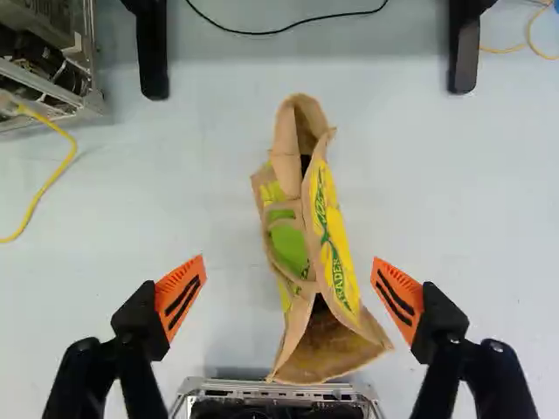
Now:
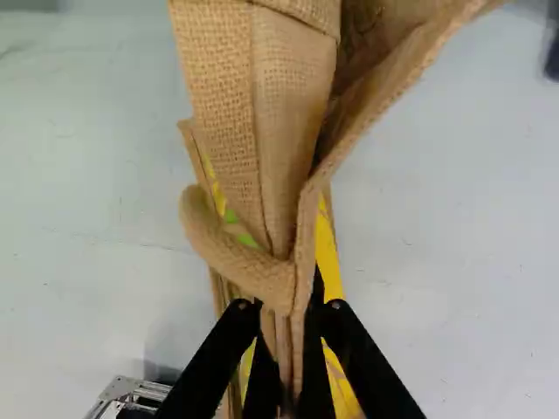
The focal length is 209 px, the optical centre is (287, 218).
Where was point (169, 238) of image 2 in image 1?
[213, 260]
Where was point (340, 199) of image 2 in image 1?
hidden
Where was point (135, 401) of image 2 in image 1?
[204, 394]
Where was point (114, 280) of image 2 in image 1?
hidden
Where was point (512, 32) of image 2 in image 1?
[416, 74]
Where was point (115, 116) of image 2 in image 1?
[167, 183]
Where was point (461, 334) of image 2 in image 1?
[451, 294]
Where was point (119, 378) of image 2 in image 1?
[188, 378]
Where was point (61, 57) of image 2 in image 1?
[126, 152]
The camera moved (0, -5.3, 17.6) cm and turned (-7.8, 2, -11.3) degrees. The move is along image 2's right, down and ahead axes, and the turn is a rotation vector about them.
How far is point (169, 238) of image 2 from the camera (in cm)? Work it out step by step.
Same point in image 1: (213, 260)
Lens distortion: small
With the camera's turn undone = (213, 260) rotated by (7.8, -2, 11.3) degrees = (202, 216)
Parallax in x = 202 - 169 = 33 px
Pixels from centre = 202 - 287 = -85 px
Depth = (focal length * move right - pixels from centre * move ahead) / parallax = (209 * 0 - (-85) * 17.6) / 33 = (0 - (-1496)) / 33 = 1496 / 33 = 45.3 cm
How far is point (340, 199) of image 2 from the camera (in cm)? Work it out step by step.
Same point in image 1: hidden, so can't triangulate
Depth ≈ 44.7 cm
